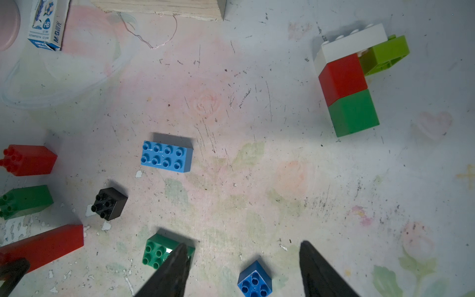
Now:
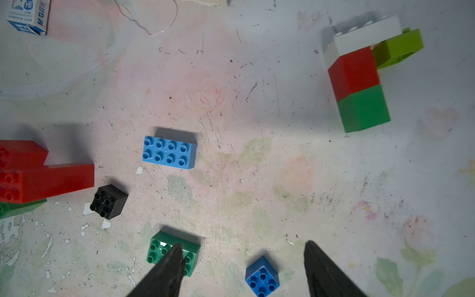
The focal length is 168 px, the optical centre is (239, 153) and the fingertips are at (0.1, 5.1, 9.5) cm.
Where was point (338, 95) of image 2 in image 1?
[328, 100]
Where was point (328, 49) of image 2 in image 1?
[317, 56]
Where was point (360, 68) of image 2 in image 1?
[348, 74]
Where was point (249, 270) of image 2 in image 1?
[242, 275]
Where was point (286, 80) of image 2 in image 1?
[278, 87]
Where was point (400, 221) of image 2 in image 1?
[397, 228]
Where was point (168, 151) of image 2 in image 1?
[165, 155]
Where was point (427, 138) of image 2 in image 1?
[421, 143]
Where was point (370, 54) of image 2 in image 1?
[357, 60]
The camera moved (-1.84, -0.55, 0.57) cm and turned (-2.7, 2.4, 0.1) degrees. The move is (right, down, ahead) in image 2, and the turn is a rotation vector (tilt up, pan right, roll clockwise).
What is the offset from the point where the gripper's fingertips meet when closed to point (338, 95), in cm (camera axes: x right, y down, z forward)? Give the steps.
Same point in image 1: (328, 100)
Lens distortion: small
Without the rotation = (328, 100) rotated by (2.7, -2.4, -0.1) degrees = (320, 92)
Parallax in x = 320 - 338 = -18 px
Pixels from centre = 320 - 239 = 81 px
Depth = (focal length × move right - pixels from centre × move ahead) / parallax = (168 × (-1.84) - 81 × 0.57) / (-18) = (-309.12 - 46.17) / (-18) = -355.29 / (-18) = 19.7 cm
Right of the camera ≈ 11.6 cm
Down from the camera ≈ -6.4 cm
Offset = (right, down, depth) - fingertips = (11.6, -6.4, 19.7) - (0.1, 5.1, 9.5) = (11.5, -11.5, 10.2) cm
Between the fingers? no
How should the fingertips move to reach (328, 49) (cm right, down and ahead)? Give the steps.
Same point in image 1: (317, 56)
Lens distortion: small
Without the rotation = (317, 56) rotated by (2.7, -2.4, -0.1) degrees = (311, 47)
Parallax in x = 311 - 328 = -17 px
Pixels from centre = 311 - 239 = 72 px
Depth = (focal length × move right - pixels from centre × move ahead) / parallax = (168 × (-1.84) - 72 × 0.57) / (-17) = (-309.12 - 41.04) / (-17) = -350.16 / (-17) = 20.6 cm
Right of the camera ≈ 10.9 cm
Down from the camera ≈ -12.0 cm
Offset = (right, down, depth) - fingertips = (10.9, -12.0, 20.6) - (0.1, 5.1, 9.5) = (10.8, -17.1, 11.1) cm
Between the fingers? no
